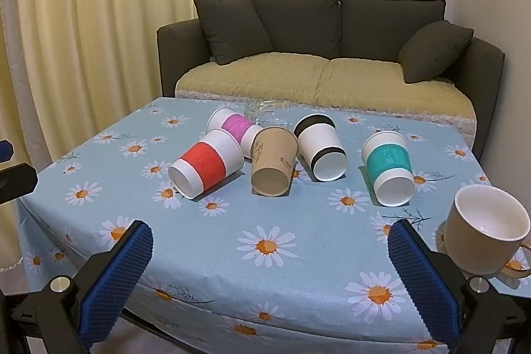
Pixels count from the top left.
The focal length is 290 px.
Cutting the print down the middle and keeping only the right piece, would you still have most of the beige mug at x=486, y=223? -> Yes.
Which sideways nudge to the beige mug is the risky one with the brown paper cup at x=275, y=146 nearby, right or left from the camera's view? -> Left.
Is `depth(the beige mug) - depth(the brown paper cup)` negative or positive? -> Negative.
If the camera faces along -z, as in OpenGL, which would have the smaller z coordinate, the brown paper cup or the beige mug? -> The brown paper cup.
